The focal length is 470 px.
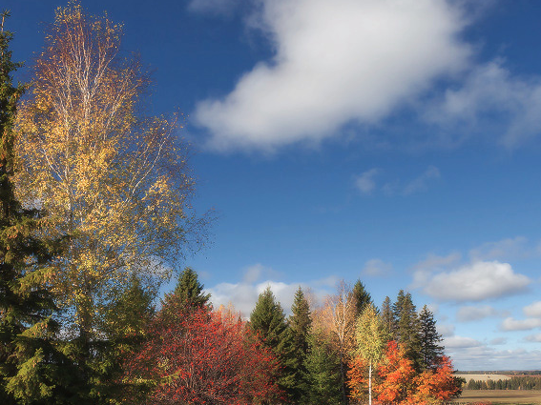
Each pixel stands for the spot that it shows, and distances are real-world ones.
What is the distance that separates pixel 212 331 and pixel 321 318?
42.7 m

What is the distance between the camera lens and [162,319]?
17846mm

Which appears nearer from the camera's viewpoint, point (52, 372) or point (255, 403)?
point (52, 372)

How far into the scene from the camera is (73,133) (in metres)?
17.1

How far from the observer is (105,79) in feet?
58.8

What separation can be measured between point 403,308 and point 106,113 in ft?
162

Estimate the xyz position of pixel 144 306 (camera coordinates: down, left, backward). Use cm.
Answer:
(347, 424, -1558)

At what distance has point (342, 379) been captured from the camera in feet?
156

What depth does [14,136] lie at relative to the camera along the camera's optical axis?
15.0m

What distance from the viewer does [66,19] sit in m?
17.9

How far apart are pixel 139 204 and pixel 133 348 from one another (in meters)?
4.95

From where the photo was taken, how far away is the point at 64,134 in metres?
16.3

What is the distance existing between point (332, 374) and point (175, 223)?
24.2 metres

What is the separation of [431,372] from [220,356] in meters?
34.4

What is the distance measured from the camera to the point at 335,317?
56.0 meters

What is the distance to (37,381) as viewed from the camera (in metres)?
12.8

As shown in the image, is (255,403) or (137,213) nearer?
(137,213)

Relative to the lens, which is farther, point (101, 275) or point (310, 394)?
point (310, 394)

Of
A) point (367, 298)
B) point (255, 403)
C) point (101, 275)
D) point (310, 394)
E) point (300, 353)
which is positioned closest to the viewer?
point (101, 275)

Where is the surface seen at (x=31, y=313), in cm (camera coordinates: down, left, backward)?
(338, 732, -1413)

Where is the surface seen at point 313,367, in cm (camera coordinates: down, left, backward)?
(1292, -328, -3708)

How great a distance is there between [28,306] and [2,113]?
21.4 ft

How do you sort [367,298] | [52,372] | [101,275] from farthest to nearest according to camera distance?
[367,298], [101,275], [52,372]
